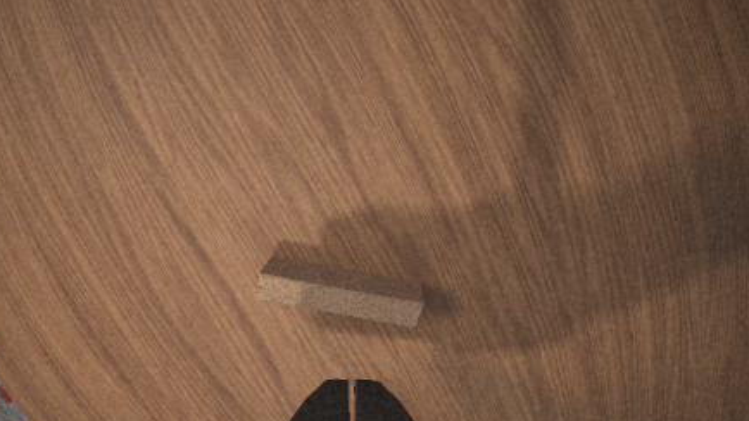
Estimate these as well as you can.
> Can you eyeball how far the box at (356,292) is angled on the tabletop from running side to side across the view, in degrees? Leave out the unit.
10
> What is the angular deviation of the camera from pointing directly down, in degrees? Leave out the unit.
14
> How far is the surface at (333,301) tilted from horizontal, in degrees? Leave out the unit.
0
